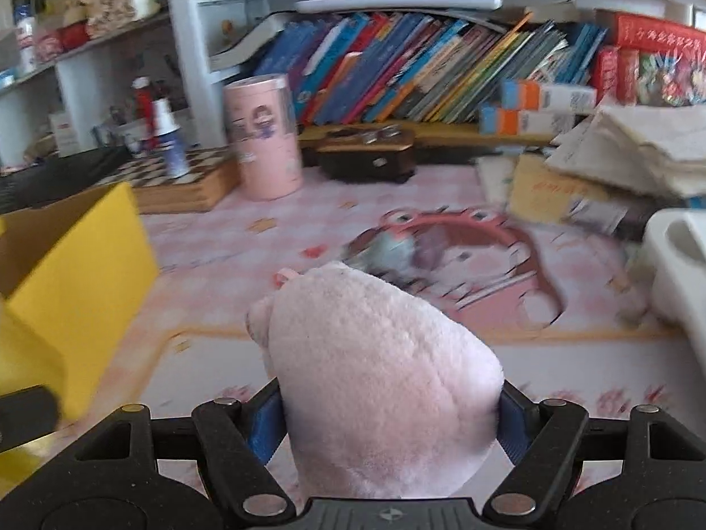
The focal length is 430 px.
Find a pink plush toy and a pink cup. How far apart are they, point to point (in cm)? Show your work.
Pink plush toy: pixel (389, 389), depth ≈ 11.0 cm
Pink cup: pixel (257, 105), depth ≈ 47.3 cm
Difference in the image plane ≈ 29.2 cm
Depth difference = 47.3 − 11.0 = 36.3 cm
Straight-line distance = √(difference in the image plane² + depth difference²) = √(29.2² + 36.3²) = 46.6 cm
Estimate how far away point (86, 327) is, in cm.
29.2
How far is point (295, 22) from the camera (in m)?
0.588
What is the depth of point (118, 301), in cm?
34.4
